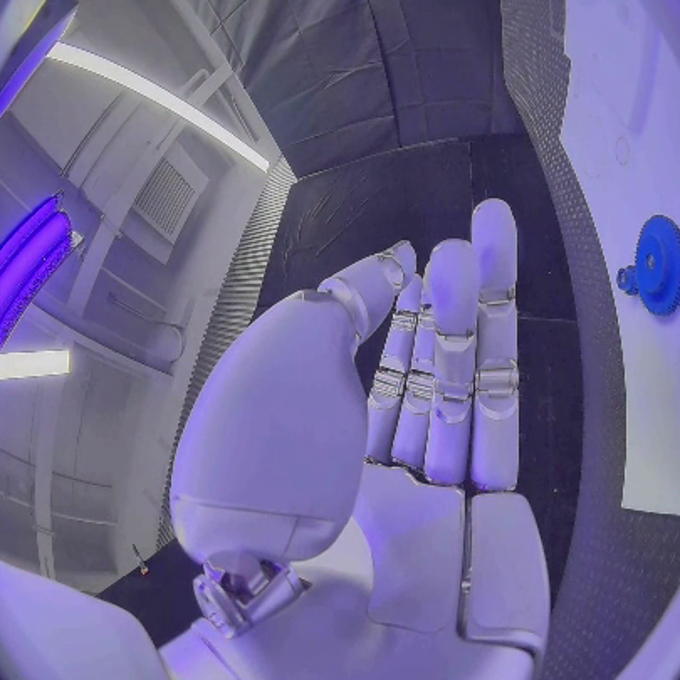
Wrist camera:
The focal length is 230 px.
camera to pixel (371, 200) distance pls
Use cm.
about 96.6 cm
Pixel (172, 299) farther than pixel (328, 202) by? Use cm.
about 30.5 cm
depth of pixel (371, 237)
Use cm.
about 89.5 cm
